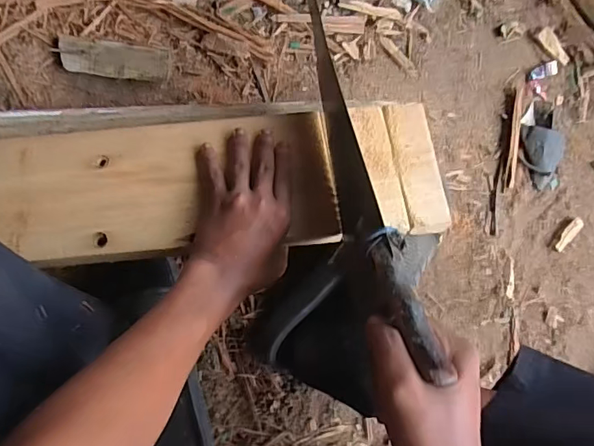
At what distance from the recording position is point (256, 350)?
536 millimetres

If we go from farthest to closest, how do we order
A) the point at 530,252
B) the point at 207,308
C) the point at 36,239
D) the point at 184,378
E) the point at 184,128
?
the point at 530,252 > the point at 184,128 > the point at 36,239 > the point at 207,308 > the point at 184,378

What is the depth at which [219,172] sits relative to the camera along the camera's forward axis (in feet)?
1.426

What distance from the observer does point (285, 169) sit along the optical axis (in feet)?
1.461

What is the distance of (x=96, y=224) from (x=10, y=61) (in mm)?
260

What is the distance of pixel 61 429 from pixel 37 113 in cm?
39.0

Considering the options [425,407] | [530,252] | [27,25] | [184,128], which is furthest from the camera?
[530,252]

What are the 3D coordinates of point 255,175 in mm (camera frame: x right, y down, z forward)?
(-38, -41, 434)

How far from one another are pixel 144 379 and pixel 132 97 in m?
0.397

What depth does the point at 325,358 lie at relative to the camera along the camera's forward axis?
497 mm

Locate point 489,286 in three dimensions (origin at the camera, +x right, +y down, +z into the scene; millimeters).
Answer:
(229, 77, 592)

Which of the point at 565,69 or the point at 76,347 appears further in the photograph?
the point at 565,69

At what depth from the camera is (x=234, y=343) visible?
537mm

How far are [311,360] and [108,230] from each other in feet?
0.798

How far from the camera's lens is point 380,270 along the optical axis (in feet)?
1.106

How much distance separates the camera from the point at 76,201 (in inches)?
17.13

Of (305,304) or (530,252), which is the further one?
(530,252)

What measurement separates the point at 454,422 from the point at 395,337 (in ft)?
0.188

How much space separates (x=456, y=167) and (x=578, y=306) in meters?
0.224

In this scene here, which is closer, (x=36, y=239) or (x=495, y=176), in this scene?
(x=36, y=239)

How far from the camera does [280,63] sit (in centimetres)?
58.8

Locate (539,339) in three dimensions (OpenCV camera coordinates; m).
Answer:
(0.290, 0.142, 0.596)

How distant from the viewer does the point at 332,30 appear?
0.597 meters
